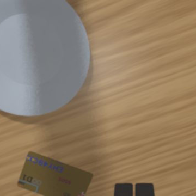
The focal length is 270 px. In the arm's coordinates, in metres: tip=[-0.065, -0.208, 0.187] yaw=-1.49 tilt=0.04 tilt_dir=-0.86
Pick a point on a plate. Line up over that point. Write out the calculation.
Plate: pixel (22, 53)
Where the gripper would land: (127, 92)
Error right in the image ≈ -0.114 m
Error up in the image ≈ 0.048 m
Image right, in the arm's axes = (cos(yaw), sin(yaw)) = (cos(-1.49), sin(-1.49)) = (0.081, -0.997)
Image up, in the arm's axes = (-sin(yaw), cos(yaw)) = (0.997, 0.081)
Move = error right · image right + error up · image up = -0.114 · (0.081, -0.997) + 0.048 · (0.997, 0.081) = (0.039, 0.118) m
Target = tip + move = (-0.065, -0.208) + (0.039, 0.118) = (-0.026, -0.090) m
Distance to move = √(0.039² + 0.118²) = 0.124 m
Lined up already (within 0.02 m)? 0.124 ≥ 0.02, so no
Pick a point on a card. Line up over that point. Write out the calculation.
Card: pixel (53, 177)
Where the gripper would land: (127, 92)
Error right in the image ≈ -0.097 m
Error up in the image ≈ -0.109 m
Image right, in the arm's axes = (cos(yaw), sin(yaw)) = (cos(-1.49), sin(-1.49)) = (0.081, -0.997)
Image up, in the arm's axes = (-sin(yaw), cos(yaw)) = (0.997, 0.081)
Move = error right · image right + error up · image up = -0.097 · (0.081, -0.997) + (-0.109) · (0.997, 0.081) = (-0.117, 0.088) m
Target = tip + move = (-0.065, -0.208) + (-0.117, 0.088) = (-0.182, -0.120) m
Distance to move = √((-0.117)² + 0.088²) = 0.146 m
Lined up already (within 0.02 m)? 0.146 ≥ 0.02, so no
